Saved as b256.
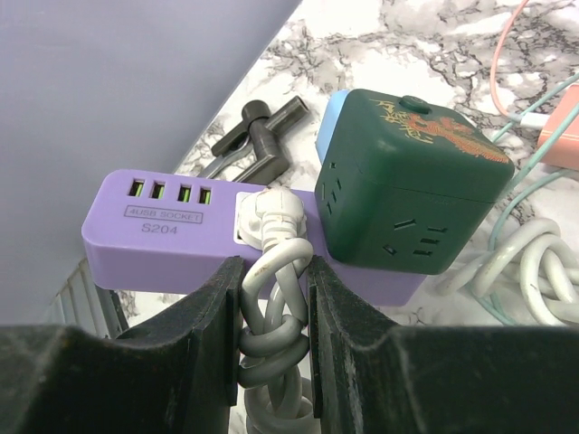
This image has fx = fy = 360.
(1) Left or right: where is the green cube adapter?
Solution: right
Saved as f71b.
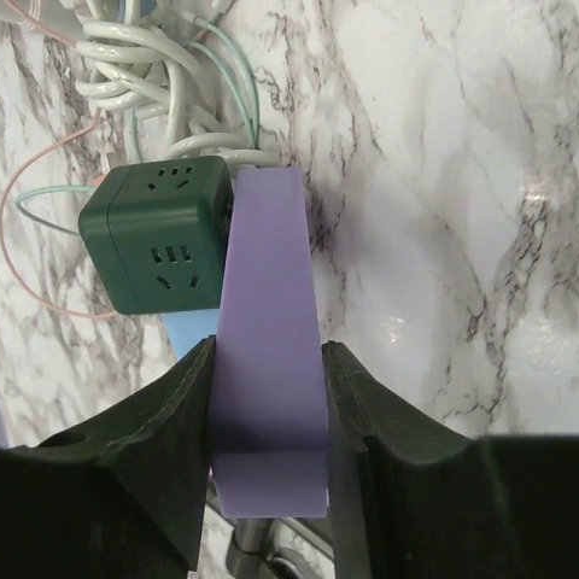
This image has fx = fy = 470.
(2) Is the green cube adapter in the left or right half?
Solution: left
